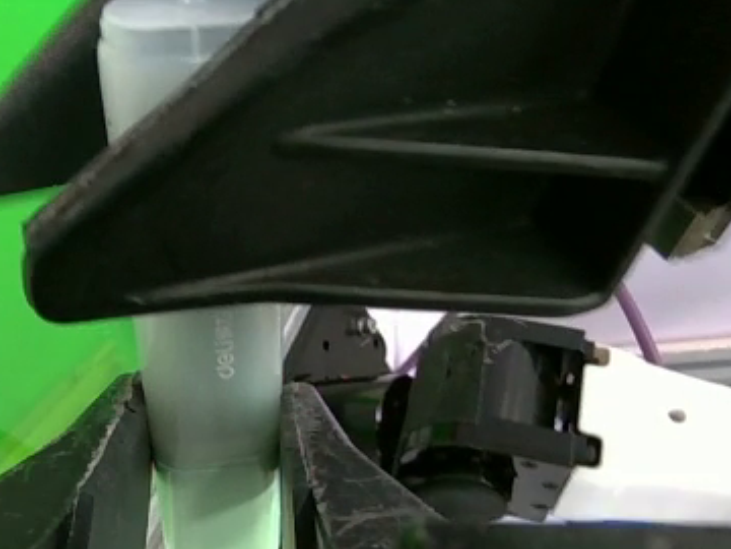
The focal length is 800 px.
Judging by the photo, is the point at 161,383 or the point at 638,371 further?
the point at 638,371

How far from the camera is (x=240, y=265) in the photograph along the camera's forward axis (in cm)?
10.2

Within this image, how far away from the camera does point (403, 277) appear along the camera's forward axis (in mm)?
111

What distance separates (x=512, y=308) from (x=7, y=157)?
7.3 cm

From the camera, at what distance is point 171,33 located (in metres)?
0.093

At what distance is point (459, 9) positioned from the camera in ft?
0.300

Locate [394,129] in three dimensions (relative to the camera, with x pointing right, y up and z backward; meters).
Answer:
(0.003, 0.017, -0.097)

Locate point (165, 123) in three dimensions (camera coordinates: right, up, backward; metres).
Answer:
(-0.022, 0.017, -0.086)

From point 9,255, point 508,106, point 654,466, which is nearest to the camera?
point 508,106

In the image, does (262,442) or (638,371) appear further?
(638,371)

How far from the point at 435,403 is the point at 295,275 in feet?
0.796

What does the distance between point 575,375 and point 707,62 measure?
0.858 feet

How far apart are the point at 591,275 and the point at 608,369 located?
0.241m

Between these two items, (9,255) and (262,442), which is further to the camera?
(9,255)

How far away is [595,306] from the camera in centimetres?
11.7

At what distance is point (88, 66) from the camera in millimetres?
103

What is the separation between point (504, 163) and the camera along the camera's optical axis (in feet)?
0.331

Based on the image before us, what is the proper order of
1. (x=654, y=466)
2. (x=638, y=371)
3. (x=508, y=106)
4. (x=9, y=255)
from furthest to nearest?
(x=638, y=371) > (x=654, y=466) > (x=9, y=255) > (x=508, y=106)

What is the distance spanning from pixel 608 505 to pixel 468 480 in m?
0.055

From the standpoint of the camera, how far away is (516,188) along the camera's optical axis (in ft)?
0.385

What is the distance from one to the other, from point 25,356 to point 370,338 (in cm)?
25.5

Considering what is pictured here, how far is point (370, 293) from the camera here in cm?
10.9

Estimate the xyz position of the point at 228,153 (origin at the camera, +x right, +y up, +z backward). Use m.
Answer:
(-0.015, 0.014, -0.089)
